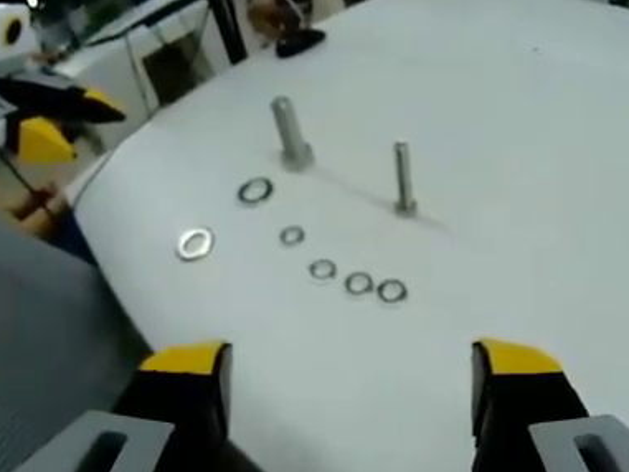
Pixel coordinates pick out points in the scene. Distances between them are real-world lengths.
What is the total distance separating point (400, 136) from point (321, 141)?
0.082 metres

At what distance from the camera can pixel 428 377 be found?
0.175m

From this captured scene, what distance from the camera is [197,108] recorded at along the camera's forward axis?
0.498 m

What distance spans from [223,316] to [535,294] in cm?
20.6

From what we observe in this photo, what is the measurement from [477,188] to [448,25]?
459 millimetres

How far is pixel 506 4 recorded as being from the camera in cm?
58.6

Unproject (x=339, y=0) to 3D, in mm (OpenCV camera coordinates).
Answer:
(141, -1508, 1886)

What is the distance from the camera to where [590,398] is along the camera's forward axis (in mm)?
131

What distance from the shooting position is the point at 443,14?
58.9 centimetres

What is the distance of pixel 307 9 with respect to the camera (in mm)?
1886

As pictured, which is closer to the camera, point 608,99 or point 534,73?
point 608,99

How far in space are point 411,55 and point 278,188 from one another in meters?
0.321

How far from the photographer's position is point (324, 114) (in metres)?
0.385

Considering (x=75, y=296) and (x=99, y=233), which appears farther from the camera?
(x=99, y=233)

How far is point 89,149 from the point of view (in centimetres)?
255.7

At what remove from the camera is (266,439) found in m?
0.172

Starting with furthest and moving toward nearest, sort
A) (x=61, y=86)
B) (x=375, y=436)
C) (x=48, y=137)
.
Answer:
(x=61, y=86) → (x=48, y=137) → (x=375, y=436)

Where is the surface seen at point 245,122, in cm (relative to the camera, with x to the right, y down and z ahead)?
(-8.9, -14.0, 41.9)

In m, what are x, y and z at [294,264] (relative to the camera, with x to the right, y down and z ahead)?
(-0.014, 0.021, 0.251)

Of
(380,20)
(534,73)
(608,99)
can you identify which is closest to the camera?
(608,99)

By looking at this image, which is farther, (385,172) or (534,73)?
(534,73)

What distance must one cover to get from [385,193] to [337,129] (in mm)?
118

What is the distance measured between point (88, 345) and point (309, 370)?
188 mm
